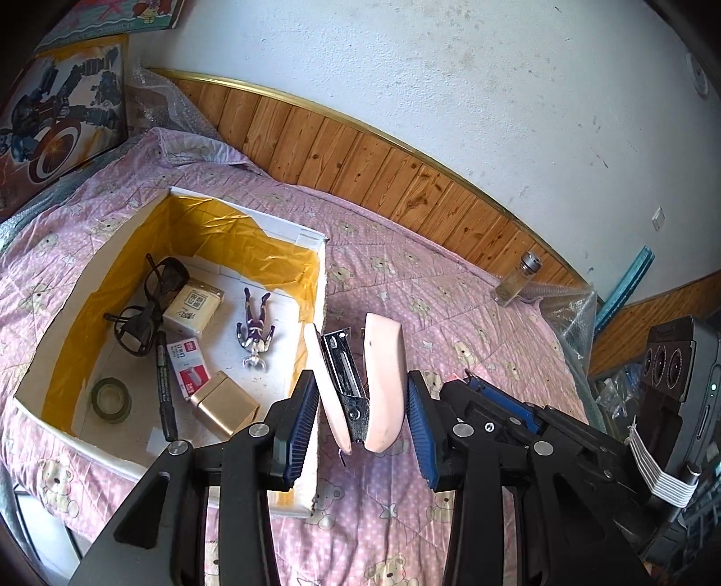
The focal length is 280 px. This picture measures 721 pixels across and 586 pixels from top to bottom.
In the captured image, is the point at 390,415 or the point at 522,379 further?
the point at 522,379

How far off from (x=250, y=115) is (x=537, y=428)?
2.609 ft

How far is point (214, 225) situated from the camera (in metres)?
0.312

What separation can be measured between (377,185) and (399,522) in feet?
2.340

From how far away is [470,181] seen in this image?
2.169ft

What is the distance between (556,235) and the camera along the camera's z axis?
739 mm

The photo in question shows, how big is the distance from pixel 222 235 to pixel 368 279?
29.1 centimetres

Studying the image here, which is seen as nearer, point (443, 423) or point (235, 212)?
point (443, 423)

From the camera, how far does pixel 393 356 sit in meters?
0.106

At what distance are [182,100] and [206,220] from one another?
50.0cm

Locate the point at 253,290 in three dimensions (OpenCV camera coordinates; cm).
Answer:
(-15.3, -2.2, 37.5)

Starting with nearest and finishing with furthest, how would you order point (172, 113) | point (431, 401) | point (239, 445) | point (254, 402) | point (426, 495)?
point (239, 445) → point (431, 401) → point (254, 402) → point (426, 495) → point (172, 113)

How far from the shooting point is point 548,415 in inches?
5.39

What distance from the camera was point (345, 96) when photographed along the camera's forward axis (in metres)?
0.527

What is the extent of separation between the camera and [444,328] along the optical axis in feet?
1.762

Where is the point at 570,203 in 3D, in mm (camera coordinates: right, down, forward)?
(671, -328, 653)

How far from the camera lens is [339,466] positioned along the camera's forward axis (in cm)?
26.6

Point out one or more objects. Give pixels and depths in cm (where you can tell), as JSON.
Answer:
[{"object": "open cardboard box", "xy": [316, 280]}, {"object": "black marker", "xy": [162, 383], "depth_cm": 21.2}, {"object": "small cream carton", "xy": [194, 307], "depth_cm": 28.7}, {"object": "gold box", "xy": [225, 406], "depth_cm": 21.5}, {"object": "pale pink stapler", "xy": [382, 383], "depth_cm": 10.4}]
